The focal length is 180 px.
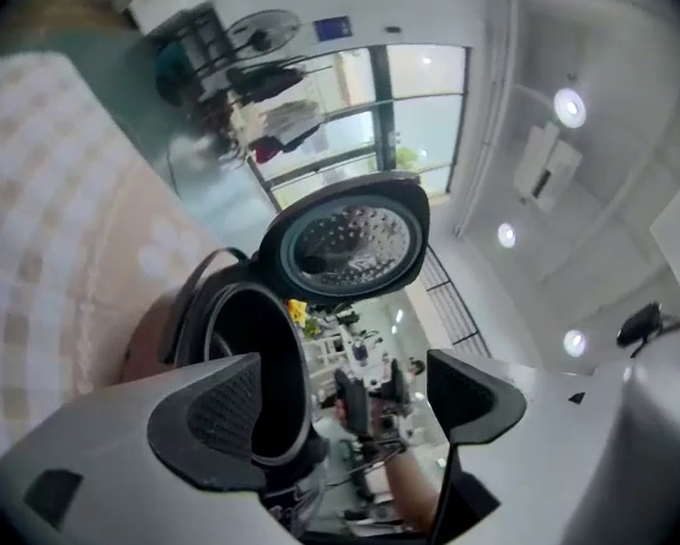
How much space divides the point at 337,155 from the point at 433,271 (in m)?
3.927

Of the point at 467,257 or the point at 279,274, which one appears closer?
the point at 279,274

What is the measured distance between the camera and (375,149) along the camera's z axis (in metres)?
3.153

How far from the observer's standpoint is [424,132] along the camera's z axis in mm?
2994

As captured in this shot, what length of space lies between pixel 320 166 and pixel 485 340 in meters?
5.413

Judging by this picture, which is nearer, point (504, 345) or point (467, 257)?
point (504, 345)

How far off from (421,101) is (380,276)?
395.8 centimetres

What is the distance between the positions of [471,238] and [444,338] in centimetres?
341.9

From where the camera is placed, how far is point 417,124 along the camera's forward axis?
2843mm

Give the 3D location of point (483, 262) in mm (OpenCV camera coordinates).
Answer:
(4280, -258, 4735)

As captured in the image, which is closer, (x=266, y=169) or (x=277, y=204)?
(x=266, y=169)

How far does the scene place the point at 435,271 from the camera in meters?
4.958

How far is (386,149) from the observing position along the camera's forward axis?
3.160 metres

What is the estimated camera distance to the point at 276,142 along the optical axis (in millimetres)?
2238

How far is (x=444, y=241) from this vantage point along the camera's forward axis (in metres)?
5.335

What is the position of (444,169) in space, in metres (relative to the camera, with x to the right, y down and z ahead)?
(2.617, -2.578, 3.919)

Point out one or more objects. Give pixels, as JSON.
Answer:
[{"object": "cooker", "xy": [250, 357]}]

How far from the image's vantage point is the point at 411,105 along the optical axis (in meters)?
2.485
